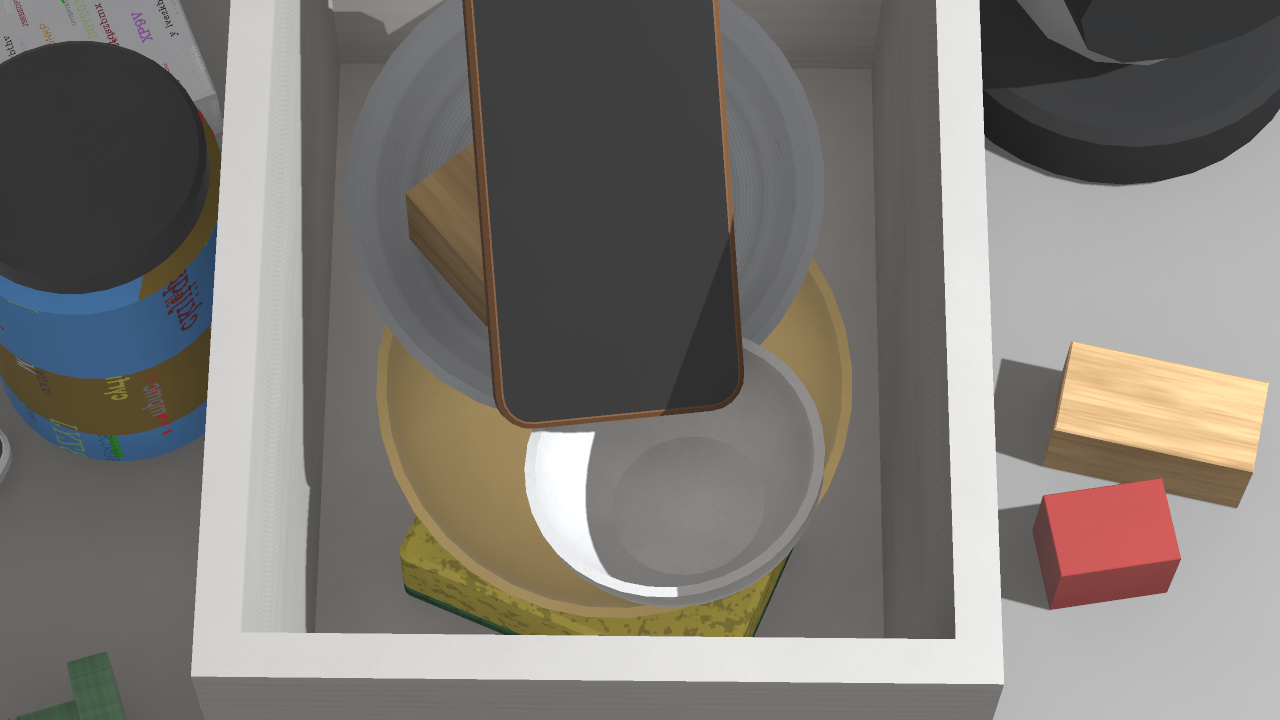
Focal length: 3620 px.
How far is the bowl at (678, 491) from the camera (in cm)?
100.6
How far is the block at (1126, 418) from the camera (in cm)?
111.9
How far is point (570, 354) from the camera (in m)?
1.006
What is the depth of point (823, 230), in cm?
118.1
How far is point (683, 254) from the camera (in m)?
1.010
